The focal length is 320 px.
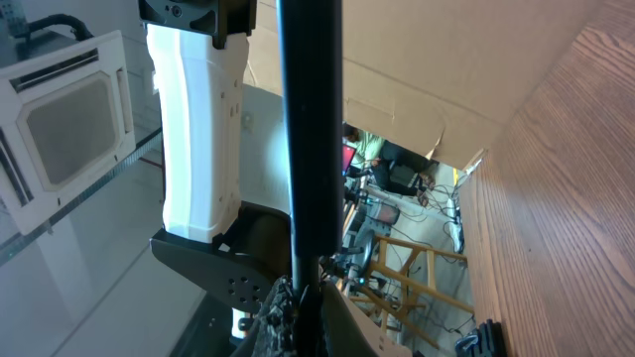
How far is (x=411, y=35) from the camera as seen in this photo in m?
0.740

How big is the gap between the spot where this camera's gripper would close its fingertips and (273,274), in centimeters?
21.4

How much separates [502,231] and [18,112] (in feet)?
7.048

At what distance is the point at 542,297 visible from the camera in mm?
432

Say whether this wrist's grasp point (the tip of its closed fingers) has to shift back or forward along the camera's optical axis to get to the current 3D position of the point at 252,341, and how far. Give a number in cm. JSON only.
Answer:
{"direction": "back", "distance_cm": 3.3}

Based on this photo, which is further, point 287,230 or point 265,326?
point 287,230

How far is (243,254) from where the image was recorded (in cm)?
29.7

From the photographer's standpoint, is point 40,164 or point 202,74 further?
point 40,164

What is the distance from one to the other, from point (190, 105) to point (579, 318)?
47.3cm

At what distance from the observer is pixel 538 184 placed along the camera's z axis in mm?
542

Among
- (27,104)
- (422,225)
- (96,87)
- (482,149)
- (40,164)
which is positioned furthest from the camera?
(422,225)

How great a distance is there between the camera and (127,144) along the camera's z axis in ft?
8.052

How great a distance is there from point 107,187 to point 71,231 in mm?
472

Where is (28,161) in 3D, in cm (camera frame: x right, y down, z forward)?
(-155.7, -8.7, 173.3)

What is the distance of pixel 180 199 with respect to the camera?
28.1cm

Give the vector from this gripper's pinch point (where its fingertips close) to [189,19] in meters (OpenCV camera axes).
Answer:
(-0.083, -0.139, 0.117)

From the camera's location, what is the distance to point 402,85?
2.676 ft

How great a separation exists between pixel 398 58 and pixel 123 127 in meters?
2.252

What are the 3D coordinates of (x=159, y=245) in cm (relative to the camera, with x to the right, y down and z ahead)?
(-14.2, 6.2, 29.3)

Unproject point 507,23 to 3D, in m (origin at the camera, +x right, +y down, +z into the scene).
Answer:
(0.399, -0.318, 0.660)

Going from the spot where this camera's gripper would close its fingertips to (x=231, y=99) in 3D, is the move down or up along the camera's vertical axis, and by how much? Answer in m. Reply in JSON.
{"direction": "up", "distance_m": 0.096}

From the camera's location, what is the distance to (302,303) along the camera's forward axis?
77mm

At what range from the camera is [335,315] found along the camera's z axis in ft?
0.225

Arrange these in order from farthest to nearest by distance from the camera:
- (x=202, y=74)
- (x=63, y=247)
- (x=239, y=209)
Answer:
1. (x=63, y=247)
2. (x=239, y=209)
3. (x=202, y=74)

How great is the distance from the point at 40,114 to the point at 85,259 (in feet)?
5.760

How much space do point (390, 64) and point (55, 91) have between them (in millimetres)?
1902

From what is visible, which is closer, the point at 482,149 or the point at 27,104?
the point at 482,149
